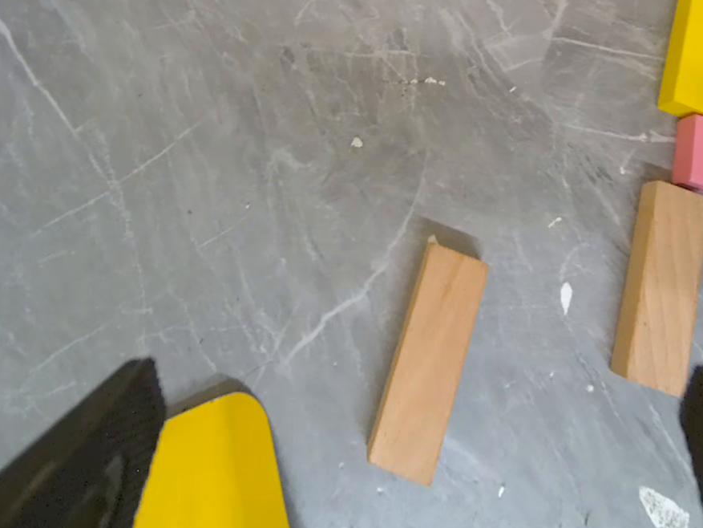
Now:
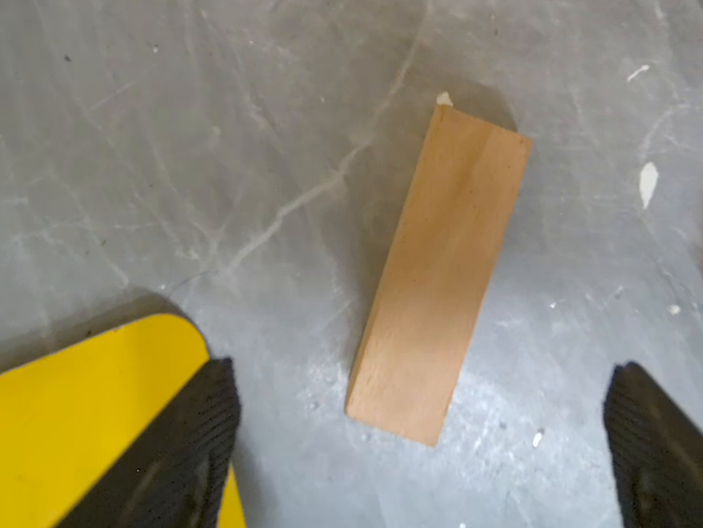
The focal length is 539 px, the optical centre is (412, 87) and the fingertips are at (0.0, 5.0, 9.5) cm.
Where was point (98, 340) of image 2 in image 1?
[189, 414]
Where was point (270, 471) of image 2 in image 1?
[309, 520]
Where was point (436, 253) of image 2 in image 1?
[429, 341]
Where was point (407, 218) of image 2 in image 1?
[409, 319]
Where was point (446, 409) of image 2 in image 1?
[437, 459]
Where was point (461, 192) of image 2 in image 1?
[445, 299]
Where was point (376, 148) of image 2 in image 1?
[388, 272]
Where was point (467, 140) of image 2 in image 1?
[448, 264]
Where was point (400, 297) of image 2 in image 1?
[405, 373]
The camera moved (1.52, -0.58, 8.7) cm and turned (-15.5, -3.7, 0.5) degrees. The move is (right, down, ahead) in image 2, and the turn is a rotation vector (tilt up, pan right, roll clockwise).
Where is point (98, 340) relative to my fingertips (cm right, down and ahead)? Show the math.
In image 1: (189, 414)
Lens distortion: small
Corrected for the turn = (189, 414) rotated by (15.5, 3.7, -0.5) degrees = (253, 236)
Shift in x = 253 - 98 = 155 px
Pixels from centre = 253 - 412 = -159 px
Depth = (focal length * move right - pixels from centre * move ahead) / shift = (539 * 1.52 - (-159) * 8.7) / 155 = (819.28 - (-1383.3)) / 155 = 2202.58 / 155 = 14.2 cm
Right of the camera ~ -8.3 cm
Down from the camera ~ 6.3 cm
Offset = (right, down, depth) - fingertips = (-8.3, 6.3, 14.2) - (0.0, 5.0, 9.5) = (-8.3, 1.3, 4.7) cm
Between the fingers? no
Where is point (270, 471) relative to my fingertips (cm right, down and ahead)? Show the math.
In image 1: (309, 520)
Lens distortion: small
Corrected for the turn = (309, 520) rotated by (15.5, 3.7, -0.5) degrees = (360, 317)
Shift in y = 317 - 471 = -154 px
Pixels from centre = 317 - 87 = 230 px
Depth = (focal length * move down - pixels from centre * move ahead) / shift = (539 * (-0.58) - 230 * 8.7) / (-154) = (-312.62 - 2001) / (-154) = -2313.62 / (-154) = 15.0 cm
Right of the camera ~ -4.0 cm
Down from the camera ~ 10.0 cm
Offset = (right, down, depth) - fingertips = (-4.0, 10.0, 15.0) - (0.0, 5.0, 9.5) = (-4.0, 5.0, 5.5) cm
Between the fingers? no
